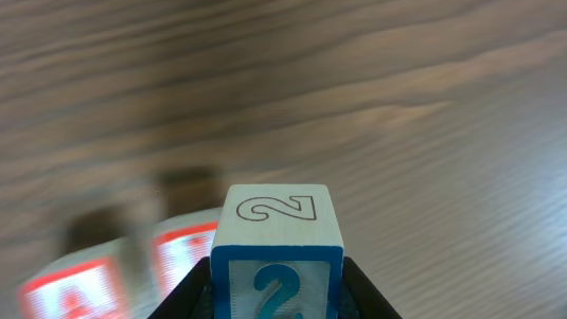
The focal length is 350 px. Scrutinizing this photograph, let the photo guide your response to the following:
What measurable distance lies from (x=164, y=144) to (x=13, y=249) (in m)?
0.080

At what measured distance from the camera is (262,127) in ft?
0.569

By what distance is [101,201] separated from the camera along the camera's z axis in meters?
0.156

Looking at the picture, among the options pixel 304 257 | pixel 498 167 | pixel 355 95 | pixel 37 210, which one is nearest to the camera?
pixel 304 257

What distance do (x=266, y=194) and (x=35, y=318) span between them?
0.133 meters

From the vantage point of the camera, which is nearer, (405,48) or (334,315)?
(334,315)

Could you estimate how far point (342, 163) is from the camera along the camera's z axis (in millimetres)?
184

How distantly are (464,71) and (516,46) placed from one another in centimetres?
4.1

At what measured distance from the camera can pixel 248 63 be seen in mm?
171

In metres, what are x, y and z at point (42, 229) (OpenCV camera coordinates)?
(-0.108, 0.031, 0.150)

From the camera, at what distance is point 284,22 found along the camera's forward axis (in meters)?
0.176

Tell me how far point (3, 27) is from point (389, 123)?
0.627 ft

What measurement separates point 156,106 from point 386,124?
120 millimetres

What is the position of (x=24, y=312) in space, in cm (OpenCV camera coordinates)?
(-11.5, 6.8, 14.9)

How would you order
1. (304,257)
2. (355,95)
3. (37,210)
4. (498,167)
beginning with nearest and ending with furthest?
(304,257) < (37,210) < (355,95) < (498,167)

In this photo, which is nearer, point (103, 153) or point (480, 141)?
point (103, 153)

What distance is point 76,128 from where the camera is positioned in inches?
6.03

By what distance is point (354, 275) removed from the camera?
8.1 cm

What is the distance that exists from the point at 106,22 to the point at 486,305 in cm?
25.7

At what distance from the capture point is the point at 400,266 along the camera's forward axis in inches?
7.58

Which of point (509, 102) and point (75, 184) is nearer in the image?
point (75, 184)

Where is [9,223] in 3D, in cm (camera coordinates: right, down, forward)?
(-12.1, 2.8, 14.7)

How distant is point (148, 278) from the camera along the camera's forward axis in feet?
0.528
